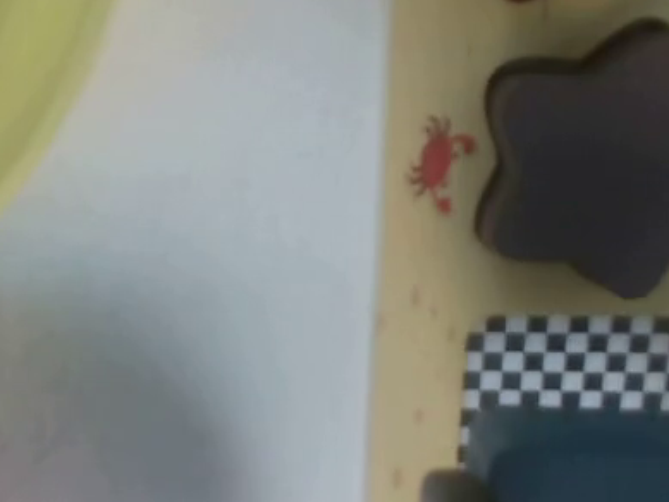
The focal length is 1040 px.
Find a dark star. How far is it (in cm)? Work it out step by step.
Location: (609, 159)
Edges: (538, 57), (659, 281)
Size in the image = sqrt((659 - 538)^2 + (281 - 57)^2) = 255 px
Actual size ≈ 3.6 cm
Distance = focal length * actual size / size in the image = 1040 * 3.6 / 255 = 14.7 cm
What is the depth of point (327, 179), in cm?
15.4
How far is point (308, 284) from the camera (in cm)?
15.9
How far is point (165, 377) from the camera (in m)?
0.164
